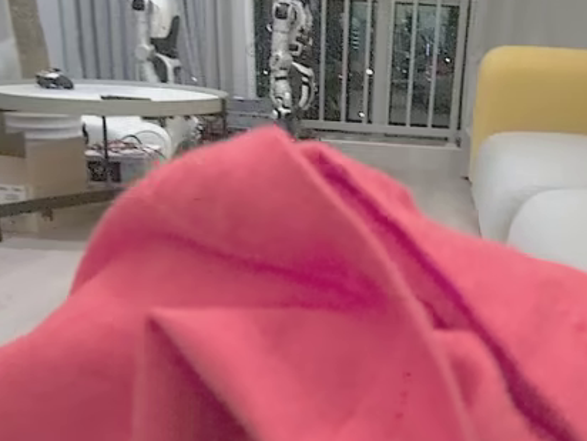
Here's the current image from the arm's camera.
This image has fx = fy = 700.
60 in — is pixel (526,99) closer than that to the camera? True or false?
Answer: False
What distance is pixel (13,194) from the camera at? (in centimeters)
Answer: 243.1 cm
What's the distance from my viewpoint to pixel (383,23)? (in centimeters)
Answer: 405.9 cm
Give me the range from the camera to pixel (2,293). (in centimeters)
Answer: 196.7 cm
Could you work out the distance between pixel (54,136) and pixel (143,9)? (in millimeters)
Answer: 1145 mm
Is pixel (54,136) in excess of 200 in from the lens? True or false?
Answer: False
